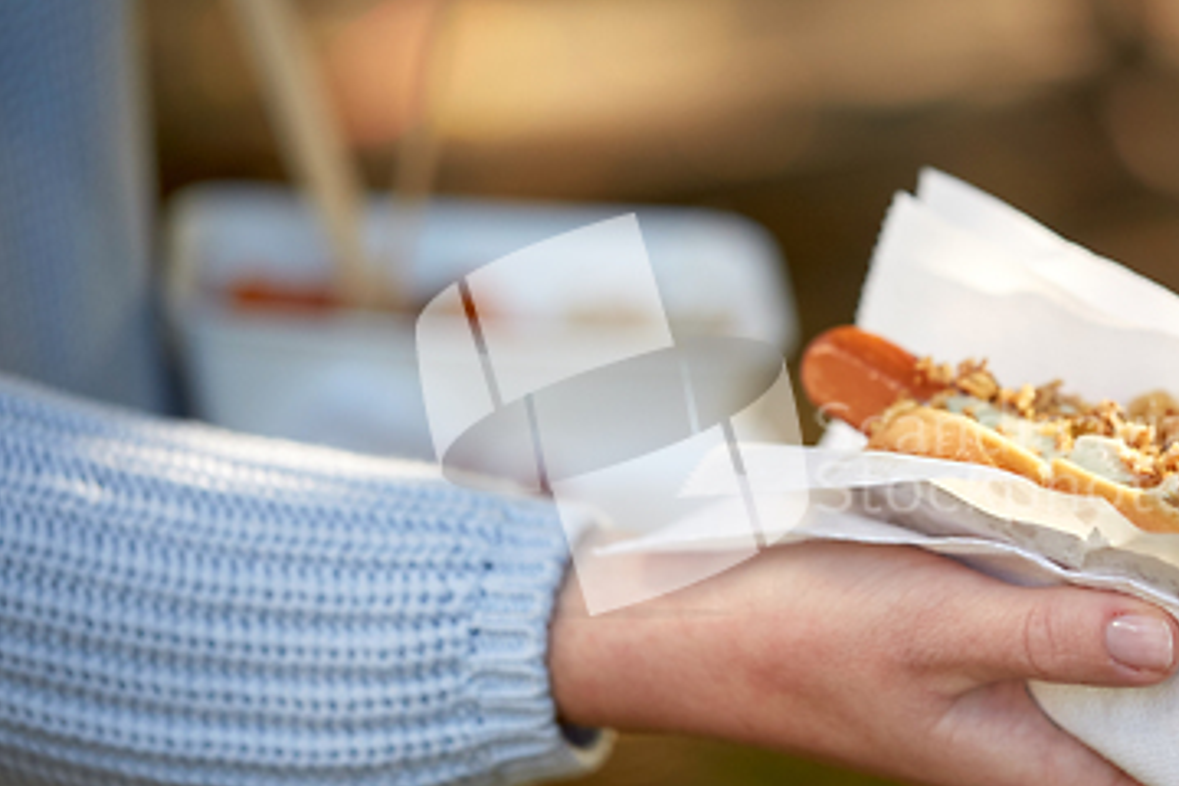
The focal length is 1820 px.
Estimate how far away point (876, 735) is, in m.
0.426
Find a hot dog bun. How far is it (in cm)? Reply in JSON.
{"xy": [1092, 453], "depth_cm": 40.4}
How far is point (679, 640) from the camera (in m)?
0.431
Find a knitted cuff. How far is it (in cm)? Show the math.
Location: (525, 656)
Endpoints: (515, 502), (528, 784)
Apparent size = sqrt((528 - 515)^2 + (784 - 502)^2) = 282 px
Real size: about 6.6 cm
Depth = focal length * real size / apparent size = 1820 * 6.6 / 282 = 42.6 cm
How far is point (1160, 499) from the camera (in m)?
0.385
